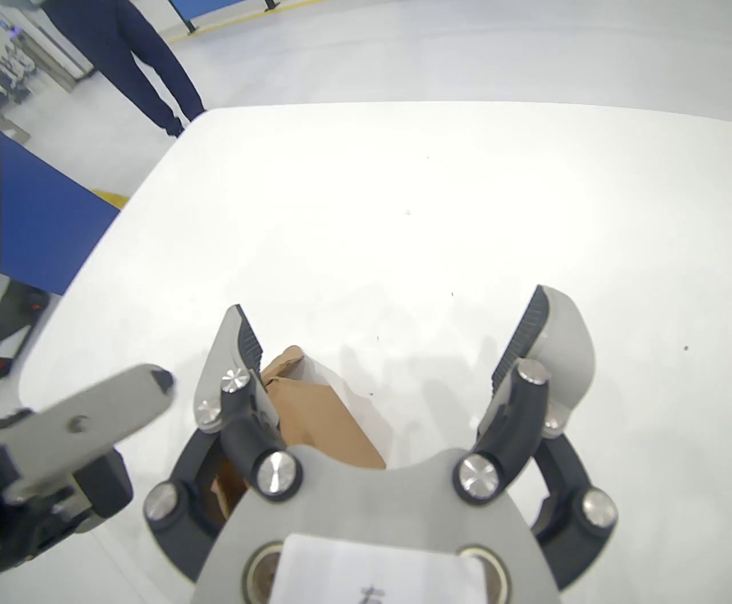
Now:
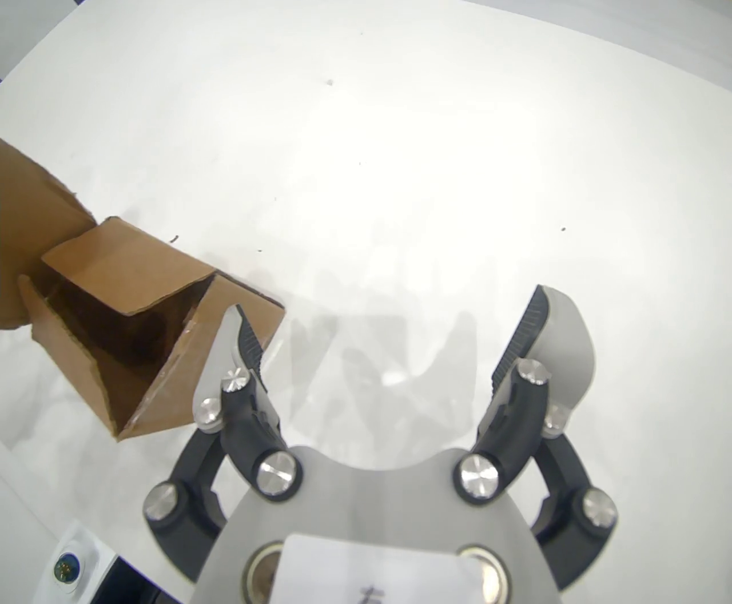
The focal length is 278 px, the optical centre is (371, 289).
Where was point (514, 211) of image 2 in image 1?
[633, 334]
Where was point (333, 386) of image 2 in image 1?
hidden
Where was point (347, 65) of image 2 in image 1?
[421, 193]
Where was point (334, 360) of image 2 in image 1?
hidden
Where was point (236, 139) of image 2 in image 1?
[332, 279]
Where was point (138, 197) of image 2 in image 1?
hidden
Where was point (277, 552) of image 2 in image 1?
on the gripper
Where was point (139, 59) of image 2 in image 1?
[236, 205]
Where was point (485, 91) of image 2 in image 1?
[567, 200]
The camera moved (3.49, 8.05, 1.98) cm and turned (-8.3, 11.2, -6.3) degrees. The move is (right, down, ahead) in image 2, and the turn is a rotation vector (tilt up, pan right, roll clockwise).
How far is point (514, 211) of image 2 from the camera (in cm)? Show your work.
Match in image 1: (633, 334)
Lens distortion: small
With the camera's turn undone = (633, 334) rotated by (8.3, -11.2, 6.3) degrees = (539, 311)
Parallax in y = 311 - 211 = 100 px
Pixels from centre = 311 - 289 = 22 px
Depth = (focal length * move down - pixels from centre * move ahead) / parallax = (278 * 8.05 - 22 * 1.98) / 100 = (2237.9 - 43.56) / 100 = 2194.34 / 100 = 21.9 cm
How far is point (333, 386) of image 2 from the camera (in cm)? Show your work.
Match in image 1: hidden, so can't triangulate
Depth ≈ 18.2 cm
